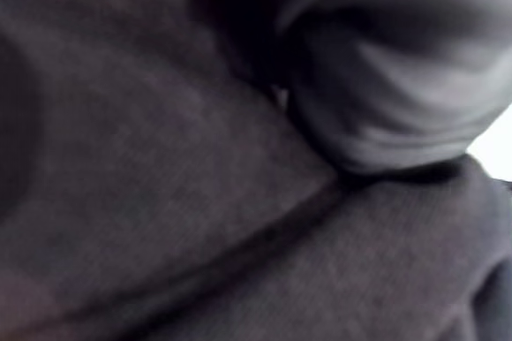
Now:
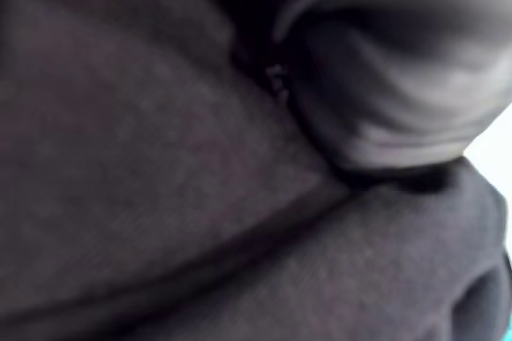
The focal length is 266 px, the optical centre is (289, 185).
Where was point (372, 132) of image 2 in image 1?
moved
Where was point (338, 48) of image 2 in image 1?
on the gripper
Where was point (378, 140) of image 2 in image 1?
moved
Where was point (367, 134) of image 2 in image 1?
moved
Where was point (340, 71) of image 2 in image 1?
on the gripper
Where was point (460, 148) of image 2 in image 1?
on the gripper
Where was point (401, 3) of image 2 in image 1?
on the gripper
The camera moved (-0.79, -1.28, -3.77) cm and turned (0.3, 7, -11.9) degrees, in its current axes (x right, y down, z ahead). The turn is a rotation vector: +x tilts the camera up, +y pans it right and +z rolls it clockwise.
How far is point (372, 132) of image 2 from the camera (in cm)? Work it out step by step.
Match in image 1: it moved, so can't triangulate
Estimated depth ~ 6.0 cm
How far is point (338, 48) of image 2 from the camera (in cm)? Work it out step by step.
Match in image 1: it moves with the camera, so can't triangulate
Estimated depth ~ 4.9 cm
